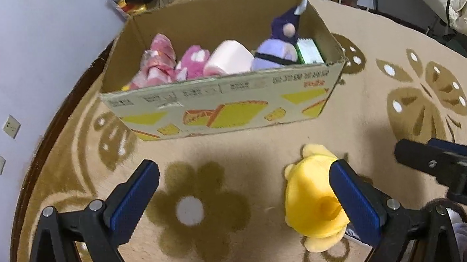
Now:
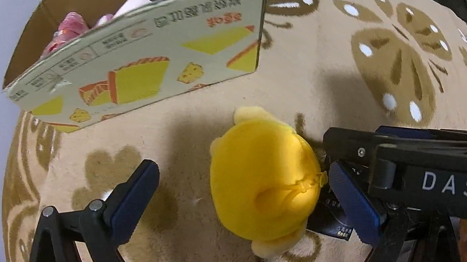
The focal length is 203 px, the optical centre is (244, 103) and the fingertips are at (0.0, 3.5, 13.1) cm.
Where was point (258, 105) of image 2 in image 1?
[320, 144]
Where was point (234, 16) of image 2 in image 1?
[320, 82]
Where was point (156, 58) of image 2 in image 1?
[260, 101]
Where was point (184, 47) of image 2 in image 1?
[281, 97]
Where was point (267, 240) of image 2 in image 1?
[320, 238]
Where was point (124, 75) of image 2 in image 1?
[230, 108]
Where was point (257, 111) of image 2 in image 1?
[321, 148]
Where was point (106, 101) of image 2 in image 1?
[202, 123]
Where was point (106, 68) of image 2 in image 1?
[220, 101]
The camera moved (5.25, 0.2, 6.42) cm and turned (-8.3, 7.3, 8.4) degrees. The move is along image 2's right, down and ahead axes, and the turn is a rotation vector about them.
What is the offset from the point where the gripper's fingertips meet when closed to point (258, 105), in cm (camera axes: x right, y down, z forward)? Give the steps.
In image 1: (320, 144)
Lens distortion: too large to triangulate
Depth by eye ≈ 19.1 cm
Right of the camera = (x − centre x) × depth / focal length = (258 − 244) × 19.1 / 203 = 1.3 cm
Down from the camera = (y − centre y) × depth / focal length = (105 − 103) × 19.1 / 203 = 0.2 cm
Offset = (right, down, depth) − fingertips = (1.3, 0.2, 19.1) − (0.0, 3.5, 13.1) = (1.3, -3.3, 6.0) cm
Would closing now pinch that exact spot? no
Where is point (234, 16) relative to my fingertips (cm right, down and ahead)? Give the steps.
In image 1: (320, 82)
Lens distortion: too large to triangulate
Depth by eye ≈ 13.1 cm
Right of the camera ≈ -0.7 cm
Down from the camera ≈ -6.0 cm
Offset = (right, down, depth) − fingertips = (-0.7, -6.0, 13.1) − (0.0, 3.5, 13.1) = (-0.7, -9.5, 0.0) cm
Would closing now pinch that exact spot? no
